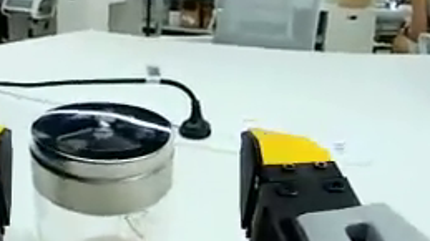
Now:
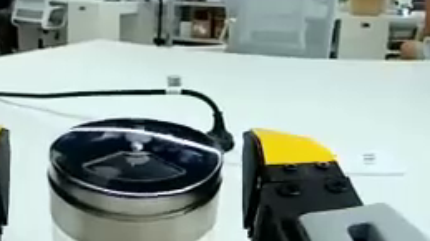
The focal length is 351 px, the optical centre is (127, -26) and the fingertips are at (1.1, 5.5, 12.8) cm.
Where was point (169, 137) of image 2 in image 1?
[131, 119]
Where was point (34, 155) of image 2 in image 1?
[20, 137]
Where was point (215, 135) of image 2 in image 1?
[189, 122]
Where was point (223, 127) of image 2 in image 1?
[200, 115]
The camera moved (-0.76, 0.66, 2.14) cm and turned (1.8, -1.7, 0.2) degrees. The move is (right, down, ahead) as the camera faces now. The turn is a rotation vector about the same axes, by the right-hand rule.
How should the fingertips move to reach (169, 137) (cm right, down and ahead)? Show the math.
In image 1: (131, 119)
Lens distortion: too large to triangulate
Estimated depth ~ 10.6 cm
Right of the camera ~ 1.4 cm
Down from the camera ~ 5.4 cm
Offset = (right, down, depth) - fingertips = (1.4, 5.4, 10.6) - (1.1, 5.5, 12.8) = (0.3, -0.1, -2.2) cm
Between the fingers? yes
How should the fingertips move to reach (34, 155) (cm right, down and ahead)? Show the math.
In image 1: (20, 137)
Lens distortion: too large to triangulate
Estimated depth ~ 30.5 cm
Right of the camera ~ -9.2 cm
Down from the camera ~ 17.8 cm
Offset = (right, down, depth) - fingertips = (-9.2, 17.8, 30.5) - (1.1, 5.5, 12.8) = (-10.3, 12.3, 17.7) cm
Between the fingers? no
